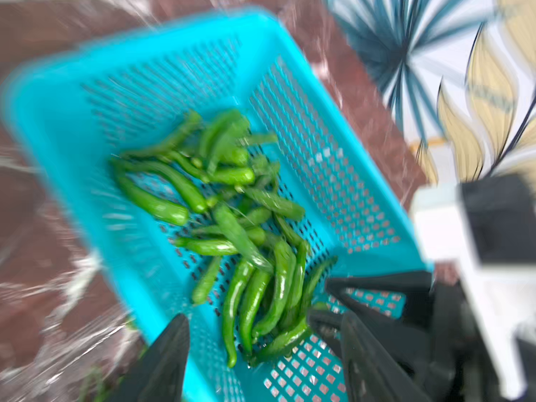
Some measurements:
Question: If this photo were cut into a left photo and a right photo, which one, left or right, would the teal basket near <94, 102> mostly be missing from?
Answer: right

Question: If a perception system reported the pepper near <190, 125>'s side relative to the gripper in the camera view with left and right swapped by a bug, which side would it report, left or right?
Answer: right

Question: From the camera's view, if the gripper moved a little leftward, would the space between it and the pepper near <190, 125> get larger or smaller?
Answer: smaller

